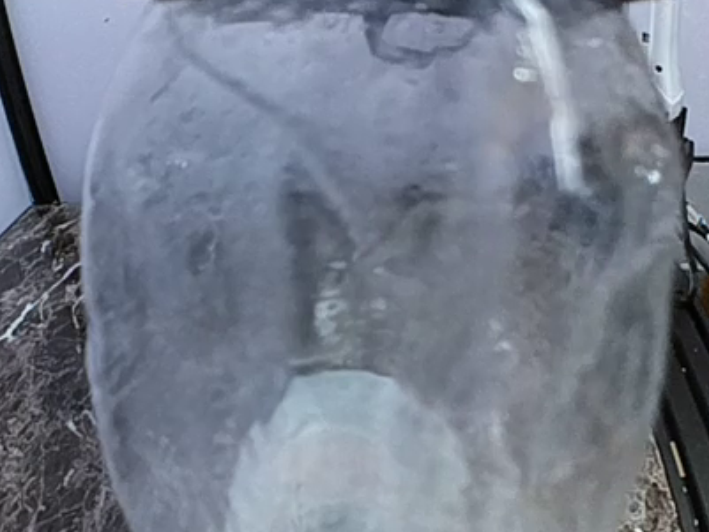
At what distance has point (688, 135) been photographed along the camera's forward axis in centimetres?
70.0

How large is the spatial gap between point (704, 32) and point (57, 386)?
0.797 m

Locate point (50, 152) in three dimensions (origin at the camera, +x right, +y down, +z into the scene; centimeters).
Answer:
(-45.1, -16.7, 81.4)

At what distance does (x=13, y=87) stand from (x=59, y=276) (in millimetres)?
335

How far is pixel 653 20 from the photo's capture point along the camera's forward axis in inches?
15.75

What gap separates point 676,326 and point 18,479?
0.525 metres

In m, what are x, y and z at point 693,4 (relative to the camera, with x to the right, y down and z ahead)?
(0.411, -0.313, 0.607)

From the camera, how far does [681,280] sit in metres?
0.488

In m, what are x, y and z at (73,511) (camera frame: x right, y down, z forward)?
(-0.186, 0.164, 0.352)

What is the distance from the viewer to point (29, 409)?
1.434 feet

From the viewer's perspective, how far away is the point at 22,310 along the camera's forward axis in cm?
55.6

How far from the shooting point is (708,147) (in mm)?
704

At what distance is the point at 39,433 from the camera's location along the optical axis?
41.4cm

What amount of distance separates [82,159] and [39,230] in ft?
0.510

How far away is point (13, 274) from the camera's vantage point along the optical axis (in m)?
0.617

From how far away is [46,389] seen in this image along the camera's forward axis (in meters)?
0.455
